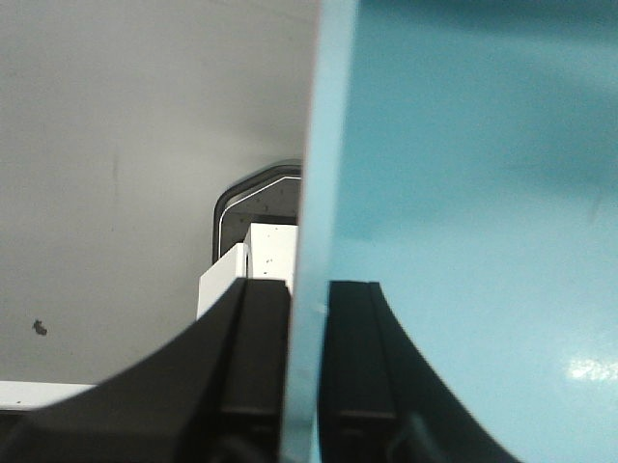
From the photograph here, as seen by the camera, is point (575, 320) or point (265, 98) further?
point (265, 98)

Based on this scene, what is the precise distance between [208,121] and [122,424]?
3.178ft

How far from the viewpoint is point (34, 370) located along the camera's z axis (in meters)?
1.04

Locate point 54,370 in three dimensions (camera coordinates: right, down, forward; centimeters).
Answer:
(-51.7, 34.0, 103.0)

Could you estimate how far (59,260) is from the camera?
3.333 feet

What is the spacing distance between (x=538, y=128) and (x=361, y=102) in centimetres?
6.3

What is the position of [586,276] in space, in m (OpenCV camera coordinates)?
(0.104, 0.024, 0.175)

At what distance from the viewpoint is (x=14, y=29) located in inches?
39.96

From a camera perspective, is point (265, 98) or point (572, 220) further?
point (265, 98)

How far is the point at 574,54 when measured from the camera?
16.6 cm

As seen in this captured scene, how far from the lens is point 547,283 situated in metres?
0.17

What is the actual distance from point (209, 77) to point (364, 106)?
2.784 ft

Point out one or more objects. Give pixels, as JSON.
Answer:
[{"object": "white block", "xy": [241, 274]}]

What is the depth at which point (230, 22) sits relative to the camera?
93.9cm

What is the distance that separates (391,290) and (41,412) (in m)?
0.13

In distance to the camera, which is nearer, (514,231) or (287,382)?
(287,382)

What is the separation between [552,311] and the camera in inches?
6.92

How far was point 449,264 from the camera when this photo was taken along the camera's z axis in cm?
17.2
